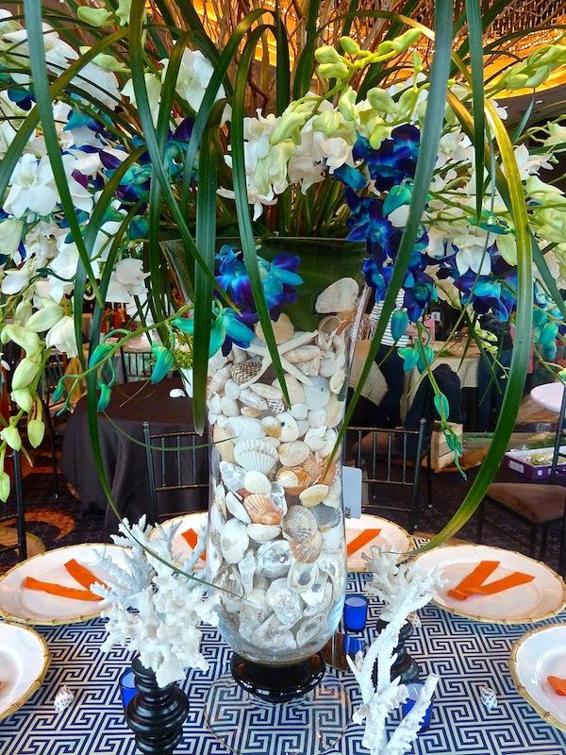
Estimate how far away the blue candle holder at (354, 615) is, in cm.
112.0
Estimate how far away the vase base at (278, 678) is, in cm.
91.2
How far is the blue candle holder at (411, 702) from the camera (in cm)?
87.2
